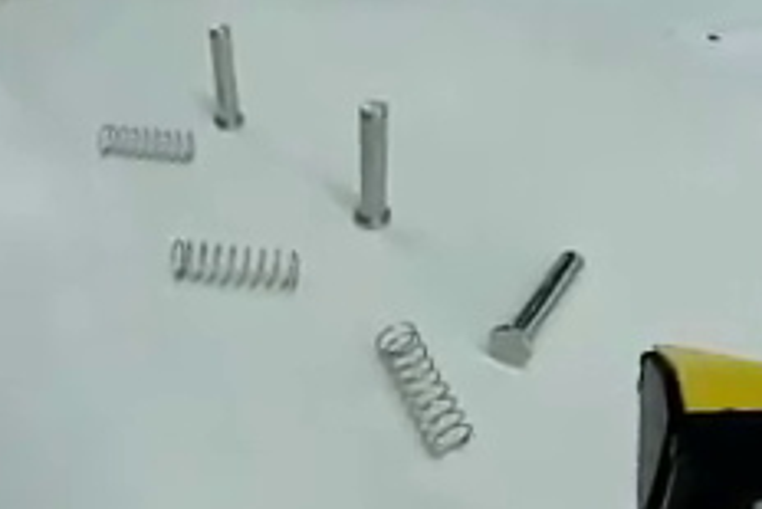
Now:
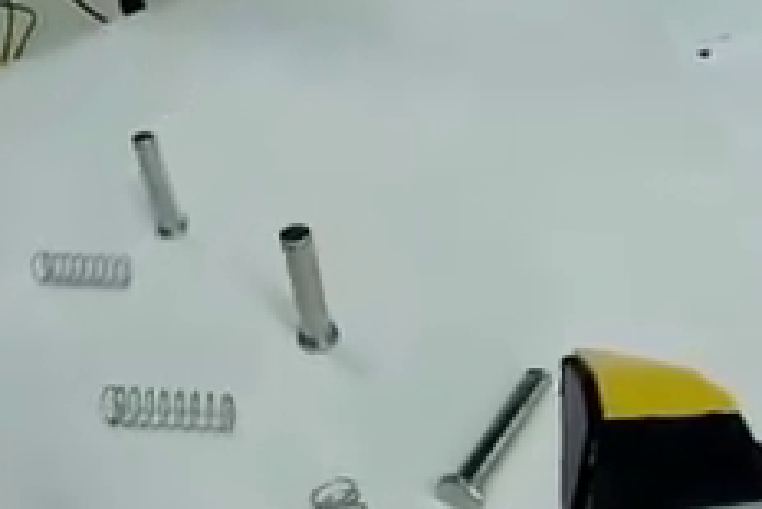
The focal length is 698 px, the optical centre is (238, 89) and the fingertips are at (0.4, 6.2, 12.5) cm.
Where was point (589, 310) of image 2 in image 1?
[609, 234]
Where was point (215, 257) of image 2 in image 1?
[270, 147]
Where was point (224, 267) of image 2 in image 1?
[280, 155]
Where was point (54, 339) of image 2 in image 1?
[117, 202]
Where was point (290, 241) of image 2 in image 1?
[367, 115]
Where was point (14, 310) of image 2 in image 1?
[77, 175]
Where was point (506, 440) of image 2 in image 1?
[550, 303]
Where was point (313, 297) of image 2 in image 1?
[377, 174]
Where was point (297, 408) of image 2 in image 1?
[354, 273]
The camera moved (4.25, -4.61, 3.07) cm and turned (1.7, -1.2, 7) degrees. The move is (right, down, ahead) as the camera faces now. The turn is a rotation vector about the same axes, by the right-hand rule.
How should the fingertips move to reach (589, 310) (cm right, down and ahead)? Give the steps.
Same point in image 1: (609, 234)
Lens distortion: too large to triangulate
Depth by eye ≈ 25.9 cm
Right of the camera ≈ 14.9 cm
Down from the camera ≈ 9.4 cm
Offset = (right, down, depth) - fingertips = (14.9, 9.4, 25.9) - (0.4, 6.2, 12.5) = (14.5, 3.2, 13.4) cm
Would closing now pinch that exact spot? no
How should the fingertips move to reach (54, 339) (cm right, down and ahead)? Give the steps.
Same point in image 1: (117, 202)
Lens distortion: too large to triangulate
Depth by eye ≈ 30.9 cm
Right of the camera ≈ -8.8 cm
Down from the camera ≈ 12.0 cm
Offset = (right, down, depth) - fingertips = (-8.8, 12.0, 30.9) - (0.4, 6.2, 12.5) = (-9.2, 5.8, 18.4) cm
Would closing now pinch that exact spot? no
